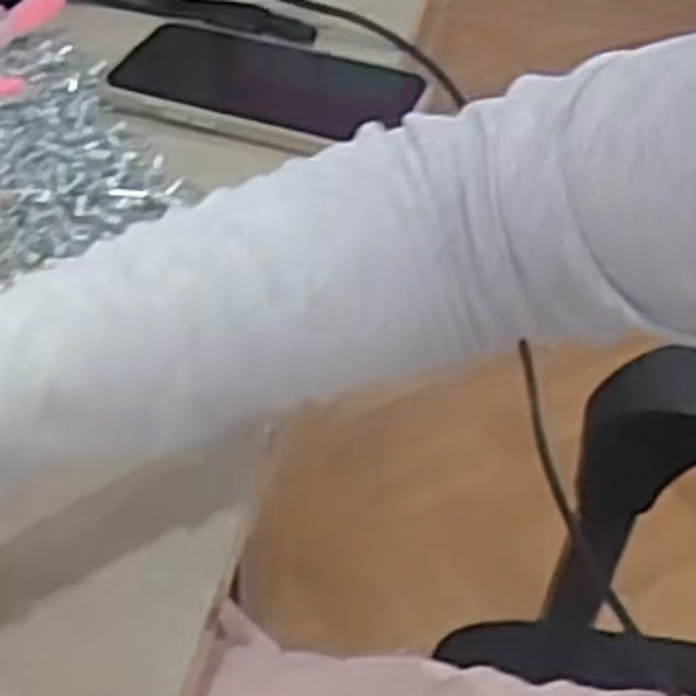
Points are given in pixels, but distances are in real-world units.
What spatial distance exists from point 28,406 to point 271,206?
0.296 ft

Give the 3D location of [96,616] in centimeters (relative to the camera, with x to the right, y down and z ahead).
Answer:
(-7.2, 7.6, 33.9)

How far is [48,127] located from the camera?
503mm

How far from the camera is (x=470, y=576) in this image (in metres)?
1.25

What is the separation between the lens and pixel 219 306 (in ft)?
0.99

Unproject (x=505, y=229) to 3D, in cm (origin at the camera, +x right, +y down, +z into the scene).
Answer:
(4.3, -3.3, 32.1)

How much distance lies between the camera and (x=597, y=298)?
31.9 cm

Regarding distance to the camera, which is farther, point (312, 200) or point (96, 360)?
point (312, 200)

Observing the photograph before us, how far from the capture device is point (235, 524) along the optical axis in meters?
0.37

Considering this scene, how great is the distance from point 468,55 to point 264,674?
1.90 metres

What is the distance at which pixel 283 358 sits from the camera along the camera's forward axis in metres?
0.32

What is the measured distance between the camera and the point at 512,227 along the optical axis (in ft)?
1.05

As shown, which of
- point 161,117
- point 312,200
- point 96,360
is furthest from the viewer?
point 161,117

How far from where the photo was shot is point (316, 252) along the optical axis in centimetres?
31.9

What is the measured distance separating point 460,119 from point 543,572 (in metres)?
0.99

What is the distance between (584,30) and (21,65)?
71.91 inches

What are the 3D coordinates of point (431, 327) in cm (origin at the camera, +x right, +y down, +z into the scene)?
(2.3, -0.7, 33.7)

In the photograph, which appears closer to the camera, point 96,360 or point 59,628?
point 96,360

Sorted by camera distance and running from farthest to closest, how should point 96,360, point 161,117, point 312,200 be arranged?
point 161,117 > point 312,200 > point 96,360

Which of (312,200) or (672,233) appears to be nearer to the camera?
(672,233)

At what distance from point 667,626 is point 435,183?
981 millimetres

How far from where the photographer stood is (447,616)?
124.5 cm

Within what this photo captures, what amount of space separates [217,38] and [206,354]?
0.30 meters
